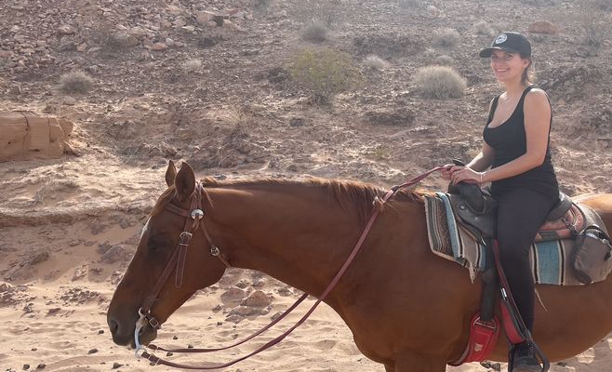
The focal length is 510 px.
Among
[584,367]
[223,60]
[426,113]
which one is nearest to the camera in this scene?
[584,367]

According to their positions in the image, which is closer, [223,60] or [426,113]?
[426,113]

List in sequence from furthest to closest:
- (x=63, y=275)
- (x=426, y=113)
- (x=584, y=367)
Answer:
(x=426, y=113), (x=63, y=275), (x=584, y=367)

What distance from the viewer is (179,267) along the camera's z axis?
260cm

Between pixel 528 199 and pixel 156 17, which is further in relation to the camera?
pixel 156 17

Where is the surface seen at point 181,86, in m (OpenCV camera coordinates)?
(-3.39, -2.73, 13.85)

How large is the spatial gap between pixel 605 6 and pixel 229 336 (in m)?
23.8

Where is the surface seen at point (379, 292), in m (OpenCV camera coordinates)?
(0.41, 0.59, 2.77)

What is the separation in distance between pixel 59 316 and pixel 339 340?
3571 millimetres

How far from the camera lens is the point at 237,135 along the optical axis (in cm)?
1080

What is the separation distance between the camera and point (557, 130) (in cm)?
1138

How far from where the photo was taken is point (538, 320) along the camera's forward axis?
2.93 metres

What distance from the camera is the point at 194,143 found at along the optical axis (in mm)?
10913

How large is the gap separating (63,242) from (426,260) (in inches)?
266

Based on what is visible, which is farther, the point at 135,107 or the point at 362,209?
the point at 135,107

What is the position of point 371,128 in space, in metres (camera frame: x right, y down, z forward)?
(1.49, -1.30, 11.51)

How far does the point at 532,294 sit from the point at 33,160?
9.77m

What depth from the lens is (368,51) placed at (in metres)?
16.4

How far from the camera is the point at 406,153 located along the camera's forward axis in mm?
10097

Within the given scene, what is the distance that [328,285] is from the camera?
2.84 metres

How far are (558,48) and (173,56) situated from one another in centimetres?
1248

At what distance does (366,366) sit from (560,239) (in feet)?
8.29

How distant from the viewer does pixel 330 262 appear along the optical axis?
9.24 feet
